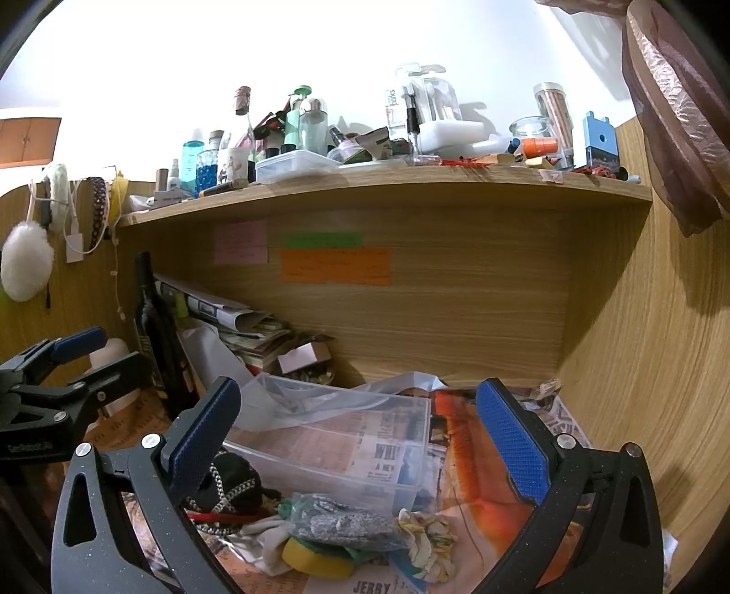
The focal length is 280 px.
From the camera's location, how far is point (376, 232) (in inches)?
18.10

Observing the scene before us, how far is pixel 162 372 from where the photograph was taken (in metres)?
0.37

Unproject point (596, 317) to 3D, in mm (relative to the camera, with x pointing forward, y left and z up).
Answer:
(287, -331, -21)

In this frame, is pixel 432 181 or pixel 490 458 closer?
pixel 432 181

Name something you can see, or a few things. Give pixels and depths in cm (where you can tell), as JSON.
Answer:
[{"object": "silver-grey mesh bag", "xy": [347, 521]}, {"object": "black beaded pouch", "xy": [235, 485], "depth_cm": 20.0}, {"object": "yellow sponge", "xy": [315, 558]}, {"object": "floral cloth", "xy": [429, 544]}]

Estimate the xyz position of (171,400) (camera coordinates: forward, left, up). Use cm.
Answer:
(38.1, 32.1, -16.8)

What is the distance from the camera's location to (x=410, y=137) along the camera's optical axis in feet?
0.74

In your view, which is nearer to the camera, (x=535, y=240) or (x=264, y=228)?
(x=535, y=240)

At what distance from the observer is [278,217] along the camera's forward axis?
503 millimetres

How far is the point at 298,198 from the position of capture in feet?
0.96

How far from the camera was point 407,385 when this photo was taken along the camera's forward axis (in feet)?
1.60

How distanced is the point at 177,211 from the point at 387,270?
0.34 m

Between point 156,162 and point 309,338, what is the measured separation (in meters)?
0.64

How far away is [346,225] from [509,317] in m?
0.32

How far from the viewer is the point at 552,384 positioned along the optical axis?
1.322 ft

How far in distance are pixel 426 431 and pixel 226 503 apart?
229 mm

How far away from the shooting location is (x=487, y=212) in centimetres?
39.7

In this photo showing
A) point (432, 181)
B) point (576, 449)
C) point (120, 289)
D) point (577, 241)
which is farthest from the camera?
point (120, 289)
